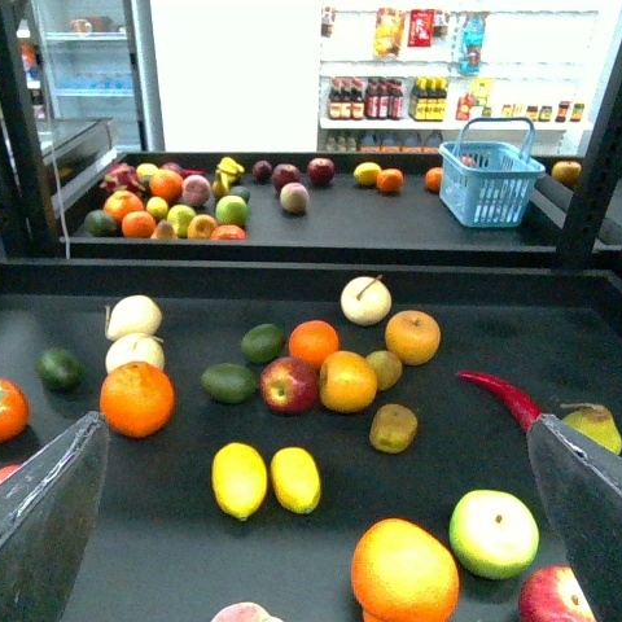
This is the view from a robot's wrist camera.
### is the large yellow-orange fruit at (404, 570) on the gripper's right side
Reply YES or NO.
YES

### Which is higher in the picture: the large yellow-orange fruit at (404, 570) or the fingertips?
the fingertips

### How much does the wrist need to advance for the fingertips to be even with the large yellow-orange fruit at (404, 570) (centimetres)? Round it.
20 centimetres

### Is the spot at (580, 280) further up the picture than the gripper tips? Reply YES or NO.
YES

